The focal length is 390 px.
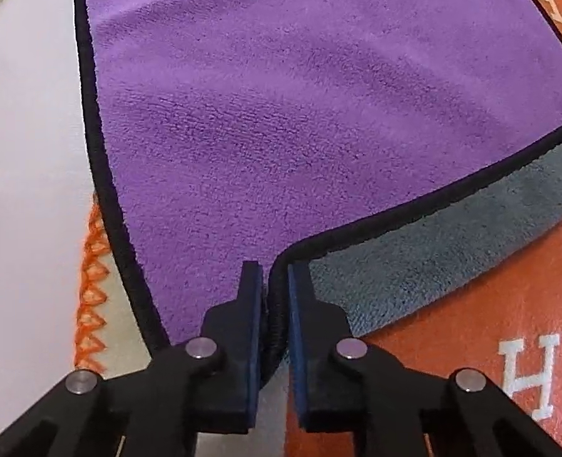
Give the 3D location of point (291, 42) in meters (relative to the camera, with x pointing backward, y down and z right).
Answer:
(-0.156, -0.081, 0.005)

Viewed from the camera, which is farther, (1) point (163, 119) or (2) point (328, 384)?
(1) point (163, 119)

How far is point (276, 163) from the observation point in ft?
0.474

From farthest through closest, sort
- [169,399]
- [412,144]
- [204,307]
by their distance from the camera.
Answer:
1. [412,144]
2. [204,307]
3. [169,399]

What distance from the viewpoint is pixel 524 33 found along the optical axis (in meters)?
0.185

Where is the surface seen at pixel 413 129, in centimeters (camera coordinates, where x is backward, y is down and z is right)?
(-15.7, -4.2, 5.8)

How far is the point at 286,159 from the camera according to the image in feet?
0.477

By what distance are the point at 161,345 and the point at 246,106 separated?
0.096 m

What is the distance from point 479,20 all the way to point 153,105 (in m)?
0.187

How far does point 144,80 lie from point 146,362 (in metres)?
0.111

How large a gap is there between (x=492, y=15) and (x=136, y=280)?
0.238 metres

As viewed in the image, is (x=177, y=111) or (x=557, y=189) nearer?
(x=177, y=111)

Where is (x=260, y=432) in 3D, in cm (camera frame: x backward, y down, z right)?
(-13.1, 7.7, -0.7)

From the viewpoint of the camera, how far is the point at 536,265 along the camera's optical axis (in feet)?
0.525

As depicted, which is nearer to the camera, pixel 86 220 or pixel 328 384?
pixel 328 384

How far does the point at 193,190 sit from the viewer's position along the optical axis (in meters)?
0.138

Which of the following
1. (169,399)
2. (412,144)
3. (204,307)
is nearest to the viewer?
(169,399)

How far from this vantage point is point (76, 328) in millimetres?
128

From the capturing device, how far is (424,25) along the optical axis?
0.559ft

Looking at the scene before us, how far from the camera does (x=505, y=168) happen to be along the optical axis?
0.160 metres

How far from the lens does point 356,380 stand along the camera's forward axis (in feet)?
0.255

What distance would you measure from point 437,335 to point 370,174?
0.073 meters

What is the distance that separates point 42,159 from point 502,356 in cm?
21.9
